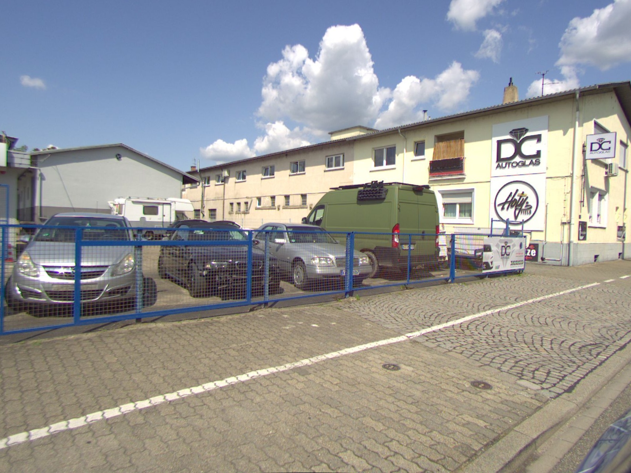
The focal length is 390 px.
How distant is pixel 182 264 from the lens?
17.5 feet

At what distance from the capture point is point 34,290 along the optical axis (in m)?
4.74

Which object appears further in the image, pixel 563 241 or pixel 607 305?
pixel 563 241

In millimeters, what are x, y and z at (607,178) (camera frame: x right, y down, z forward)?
(14185, -2718, 19244)

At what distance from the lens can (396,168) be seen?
23994 millimetres

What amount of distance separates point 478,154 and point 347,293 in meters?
15.6

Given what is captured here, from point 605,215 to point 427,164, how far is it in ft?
29.6

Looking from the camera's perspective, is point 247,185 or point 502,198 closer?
point 502,198

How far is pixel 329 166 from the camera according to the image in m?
31.1

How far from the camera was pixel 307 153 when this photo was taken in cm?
3027

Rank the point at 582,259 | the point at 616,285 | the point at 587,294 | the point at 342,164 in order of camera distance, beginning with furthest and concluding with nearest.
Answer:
the point at 342,164 → the point at 582,259 → the point at 616,285 → the point at 587,294

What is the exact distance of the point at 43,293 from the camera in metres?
5.14

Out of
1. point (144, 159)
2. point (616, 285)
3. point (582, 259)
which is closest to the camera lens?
point (616, 285)

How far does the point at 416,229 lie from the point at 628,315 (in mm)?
4830

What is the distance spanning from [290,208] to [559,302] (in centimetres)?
2517

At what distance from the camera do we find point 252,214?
36.2 m

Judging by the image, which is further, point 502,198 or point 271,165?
point 271,165

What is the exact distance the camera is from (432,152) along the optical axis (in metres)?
22.1

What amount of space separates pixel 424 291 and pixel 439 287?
831 mm

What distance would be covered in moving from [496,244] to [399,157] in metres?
13.0

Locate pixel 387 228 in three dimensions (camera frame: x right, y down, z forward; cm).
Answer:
(186, -21, 1025)

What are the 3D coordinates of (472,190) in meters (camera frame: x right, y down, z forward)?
(8.21, -2.30, 20.64)

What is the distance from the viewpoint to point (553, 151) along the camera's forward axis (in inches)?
693
